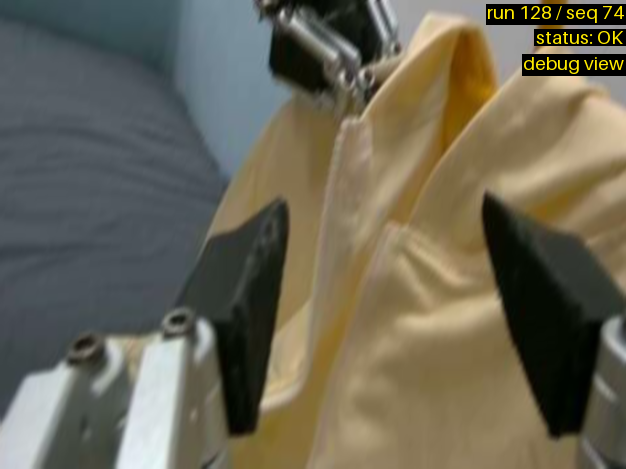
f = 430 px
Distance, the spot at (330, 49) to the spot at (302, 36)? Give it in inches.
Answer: 0.7 in
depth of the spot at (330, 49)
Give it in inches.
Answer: 10.4 in
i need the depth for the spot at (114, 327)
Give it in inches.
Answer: 26.4 in
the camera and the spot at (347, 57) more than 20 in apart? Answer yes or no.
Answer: no
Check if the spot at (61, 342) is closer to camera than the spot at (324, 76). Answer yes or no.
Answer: no
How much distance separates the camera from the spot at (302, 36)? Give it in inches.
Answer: 10.5 in
